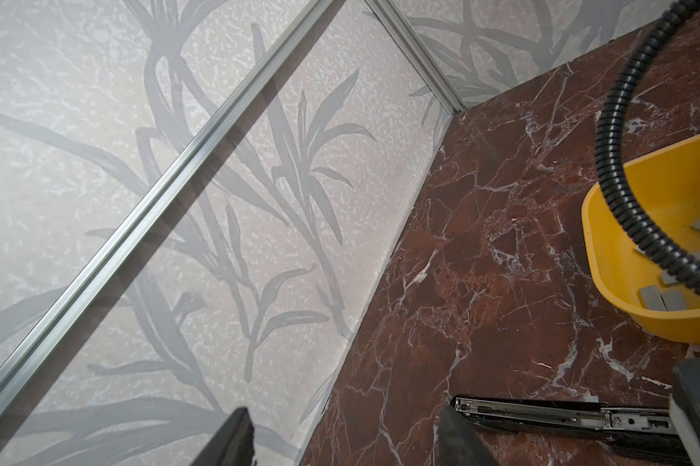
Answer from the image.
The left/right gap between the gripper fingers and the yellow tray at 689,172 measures 33 centimetres to the right.
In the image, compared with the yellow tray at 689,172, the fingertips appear lower.
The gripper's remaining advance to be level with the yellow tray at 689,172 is 24 centimetres.
